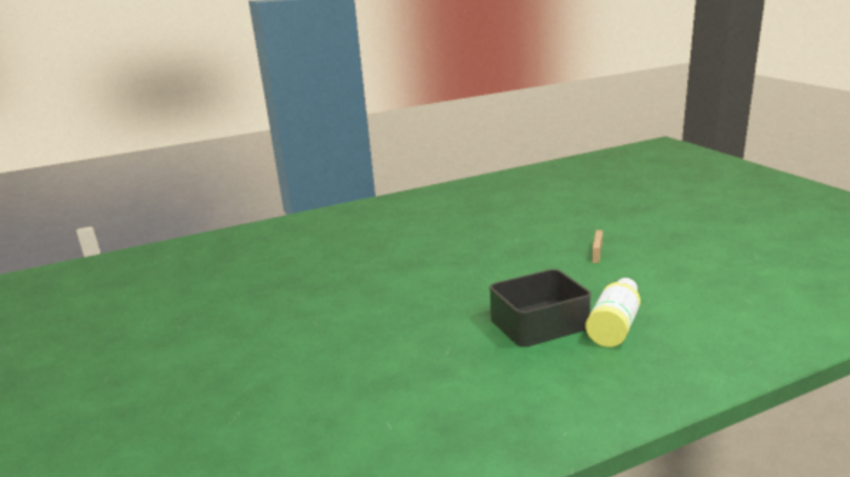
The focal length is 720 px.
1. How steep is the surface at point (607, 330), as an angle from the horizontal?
90 degrees.
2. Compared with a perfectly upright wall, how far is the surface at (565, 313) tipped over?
0 degrees.
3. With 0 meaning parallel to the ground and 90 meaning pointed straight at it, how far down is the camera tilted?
22 degrees.
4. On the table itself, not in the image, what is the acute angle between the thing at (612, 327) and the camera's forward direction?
28 degrees.
